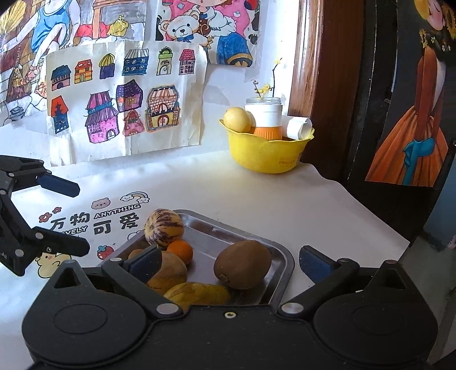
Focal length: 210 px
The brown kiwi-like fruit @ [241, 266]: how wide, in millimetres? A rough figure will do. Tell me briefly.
Approximately 51 mm.
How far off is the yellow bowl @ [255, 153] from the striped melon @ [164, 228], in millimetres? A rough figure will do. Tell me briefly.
248 mm
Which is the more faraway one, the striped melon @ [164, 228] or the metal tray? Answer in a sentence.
The farther one is the metal tray.
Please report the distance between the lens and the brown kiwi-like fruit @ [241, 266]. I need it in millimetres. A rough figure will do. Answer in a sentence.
Its depth is about 204 mm.
